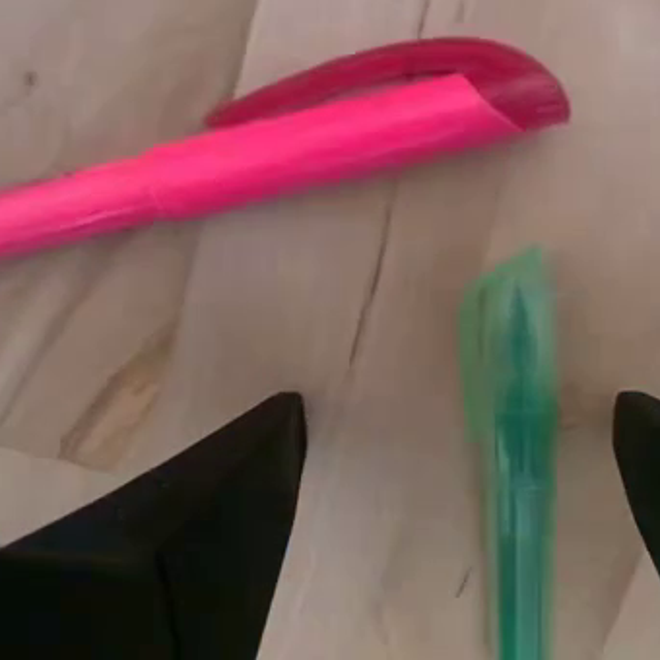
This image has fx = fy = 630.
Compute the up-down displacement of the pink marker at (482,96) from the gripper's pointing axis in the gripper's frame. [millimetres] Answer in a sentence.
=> In gripper coordinates, the vertical delta from the gripper's pointing axis to the pink marker at (482,96) is 54 millimetres up.
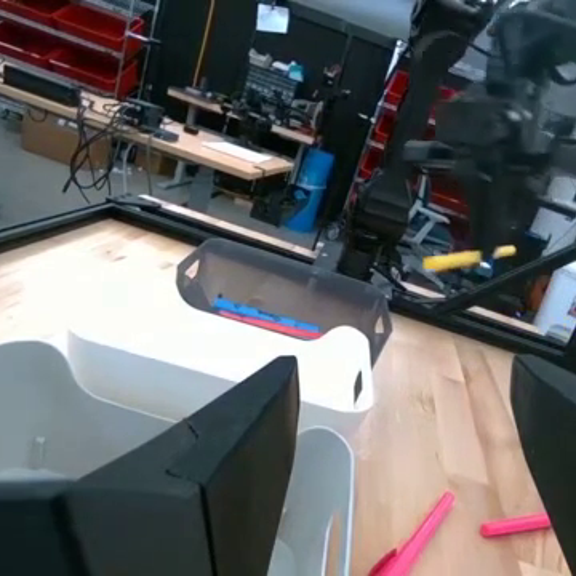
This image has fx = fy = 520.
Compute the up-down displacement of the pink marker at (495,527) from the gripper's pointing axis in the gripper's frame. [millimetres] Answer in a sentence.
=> In gripper coordinates, the vertical delta from the gripper's pointing axis to the pink marker at (495,527) is 236 millimetres down.
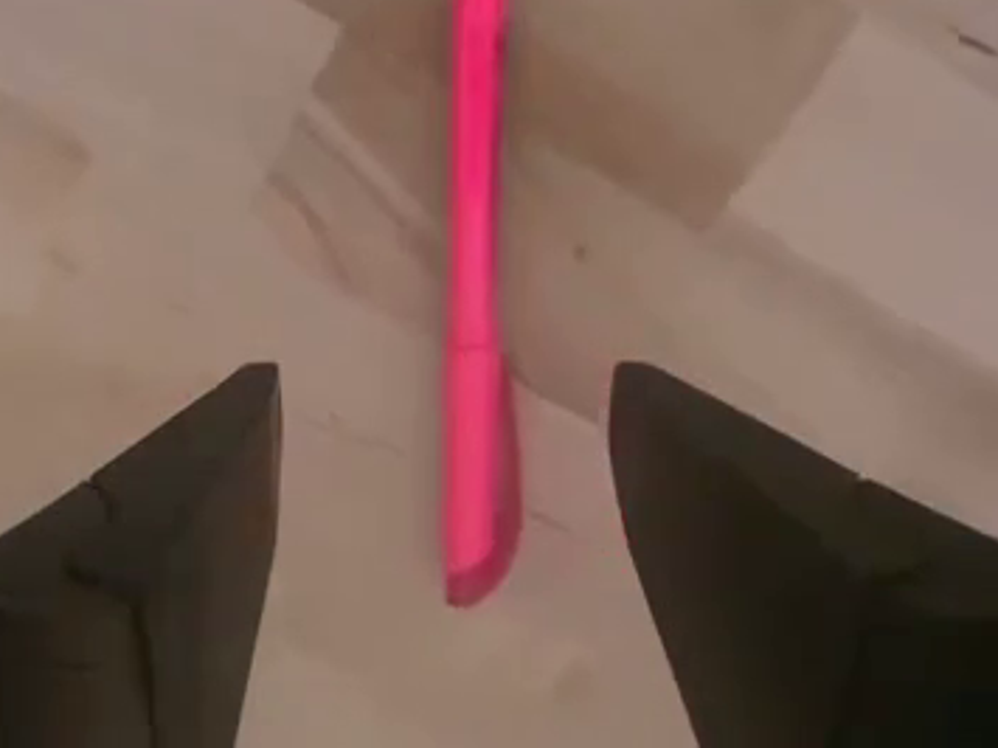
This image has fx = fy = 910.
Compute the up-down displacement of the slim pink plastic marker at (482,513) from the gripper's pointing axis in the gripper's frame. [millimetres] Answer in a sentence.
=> In gripper coordinates, the vertical delta from the gripper's pointing axis to the slim pink plastic marker at (482,513) is 62 millimetres down.
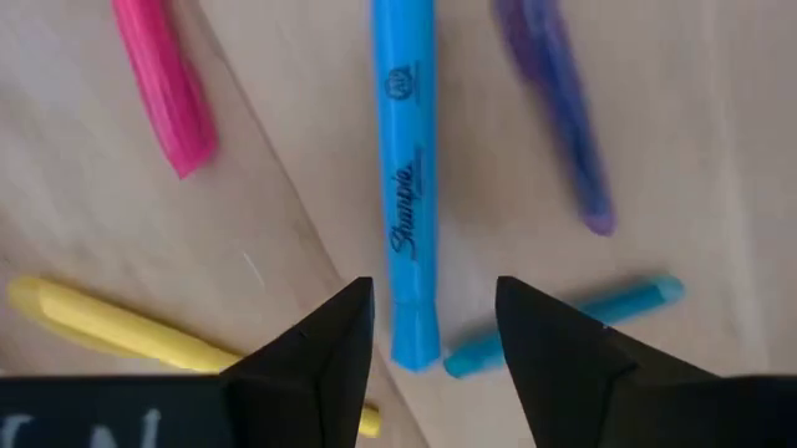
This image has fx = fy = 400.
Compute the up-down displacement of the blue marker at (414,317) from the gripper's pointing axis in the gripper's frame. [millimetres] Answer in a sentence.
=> In gripper coordinates, the vertical delta from the gripper's pointing axis to the blue marker at (414,317) is 19 millimetres down.
